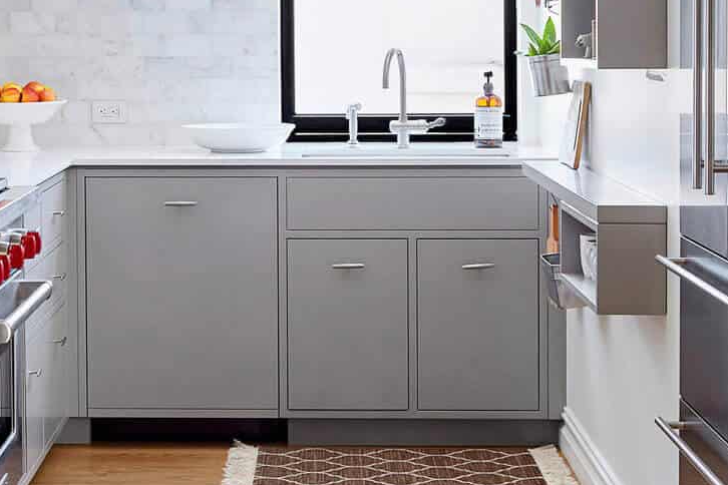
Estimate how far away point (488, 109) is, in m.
4.648
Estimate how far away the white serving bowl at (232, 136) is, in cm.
454.7
